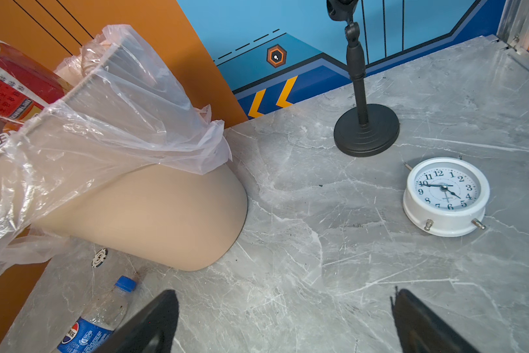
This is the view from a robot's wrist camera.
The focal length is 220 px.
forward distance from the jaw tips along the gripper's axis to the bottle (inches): 6.2
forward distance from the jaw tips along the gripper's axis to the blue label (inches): 5.5
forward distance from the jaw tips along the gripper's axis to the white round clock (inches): 6.5
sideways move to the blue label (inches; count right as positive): -12.0
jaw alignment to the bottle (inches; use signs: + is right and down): (-11.5, 10.5)
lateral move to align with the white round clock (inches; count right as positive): 7.9
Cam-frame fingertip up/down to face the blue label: down
